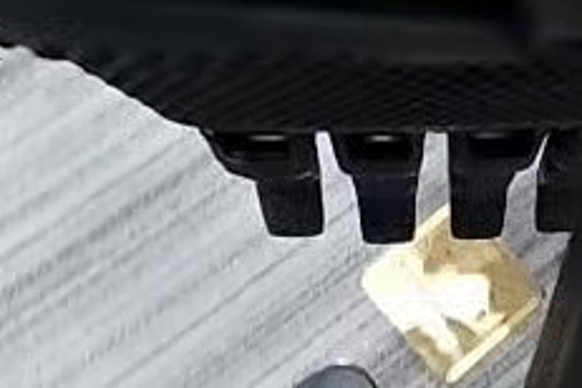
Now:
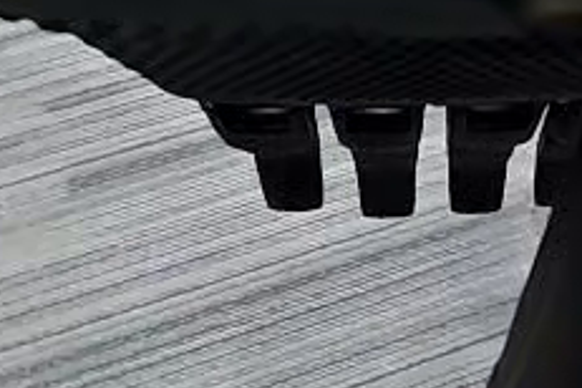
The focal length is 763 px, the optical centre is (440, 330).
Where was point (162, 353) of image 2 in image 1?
[29, 311]
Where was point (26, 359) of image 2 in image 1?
out of view
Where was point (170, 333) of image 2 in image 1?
[32, 290]
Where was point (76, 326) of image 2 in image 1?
out of view
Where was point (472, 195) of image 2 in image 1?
on the gripper
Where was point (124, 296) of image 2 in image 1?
out of view
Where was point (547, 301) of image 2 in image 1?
on the gripper
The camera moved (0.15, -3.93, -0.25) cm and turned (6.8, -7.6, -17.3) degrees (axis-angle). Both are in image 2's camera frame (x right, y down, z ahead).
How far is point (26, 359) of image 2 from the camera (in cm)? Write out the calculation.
Match in image 1: out of view, so can't triangulate
Depth by eye ≈ 58.2 cm
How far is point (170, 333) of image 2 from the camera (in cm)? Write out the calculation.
Match in image 1: (32, 290)
Lens distortion: small
Corrected for the turn = (32, 290) rotated by (-6.8, 7.6, 17.3) degrees = (170, 282)
Parallax in y = 282 - 333 = -51 px
Pixels from centre = 282 - 330 = -48 px
Depth = (focal length * move down - pixels from centre * move ahead) / parallax = (763 * (-3.93) - (-48) * (-0.25)) / (-51) = (-2998.59 - 12) / (-51) = -3010.59 / (-51) = 59.0 cm
